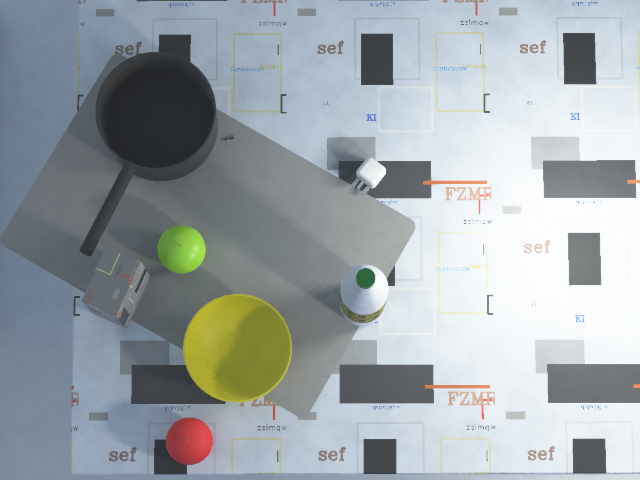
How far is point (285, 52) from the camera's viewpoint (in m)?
3.405

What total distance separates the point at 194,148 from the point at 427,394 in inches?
22.63

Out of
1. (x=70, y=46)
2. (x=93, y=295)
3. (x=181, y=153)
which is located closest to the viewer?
(x=93, y=295)

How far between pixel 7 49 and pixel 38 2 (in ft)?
0.401

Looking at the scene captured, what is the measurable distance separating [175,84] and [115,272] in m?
0.395

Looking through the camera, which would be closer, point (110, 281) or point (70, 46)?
point (110, 281)

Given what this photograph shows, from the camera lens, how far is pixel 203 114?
3.383 m

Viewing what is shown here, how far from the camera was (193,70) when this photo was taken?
3311 millimetres

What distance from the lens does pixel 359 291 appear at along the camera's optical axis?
3093mm

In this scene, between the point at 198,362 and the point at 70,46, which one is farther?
the point at 70,46

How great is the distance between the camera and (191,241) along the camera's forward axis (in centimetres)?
328.1

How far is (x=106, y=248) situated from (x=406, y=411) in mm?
572

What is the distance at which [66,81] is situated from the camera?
4231mm

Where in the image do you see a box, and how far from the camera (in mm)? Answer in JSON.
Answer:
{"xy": [116, 287], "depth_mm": 3169}

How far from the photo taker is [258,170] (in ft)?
11.060

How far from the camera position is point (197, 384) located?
3249 mm

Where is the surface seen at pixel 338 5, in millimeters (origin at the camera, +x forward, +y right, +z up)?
(3418, 32, 405)

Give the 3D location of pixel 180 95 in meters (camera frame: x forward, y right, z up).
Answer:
(3.389, -0.239, 0.247)

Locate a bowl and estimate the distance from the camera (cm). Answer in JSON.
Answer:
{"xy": [237, 348], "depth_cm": 331.8}
